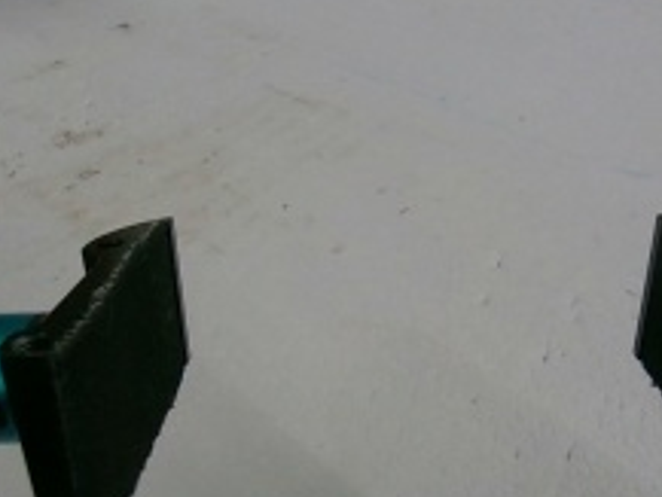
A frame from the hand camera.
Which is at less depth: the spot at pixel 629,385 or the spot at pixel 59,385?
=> spot at pixel 59,385
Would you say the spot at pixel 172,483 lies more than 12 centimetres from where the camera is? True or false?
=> true
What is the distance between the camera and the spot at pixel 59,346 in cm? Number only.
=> 7.5
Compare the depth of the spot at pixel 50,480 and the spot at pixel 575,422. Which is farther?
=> spot at pixel 575,422
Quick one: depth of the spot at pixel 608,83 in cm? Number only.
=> 31.9
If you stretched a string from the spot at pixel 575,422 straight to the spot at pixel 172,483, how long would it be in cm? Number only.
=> 10.8
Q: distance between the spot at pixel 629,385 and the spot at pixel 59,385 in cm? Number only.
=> 16.2
